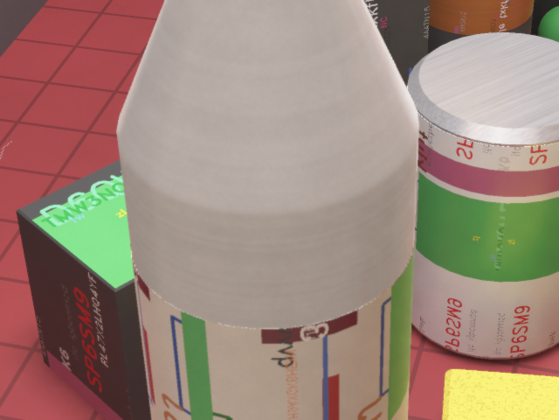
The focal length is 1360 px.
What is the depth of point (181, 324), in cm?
34.3
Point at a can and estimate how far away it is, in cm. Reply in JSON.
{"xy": [487, 195], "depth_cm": 48.5}
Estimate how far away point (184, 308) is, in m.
0.339
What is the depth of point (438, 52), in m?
0.513
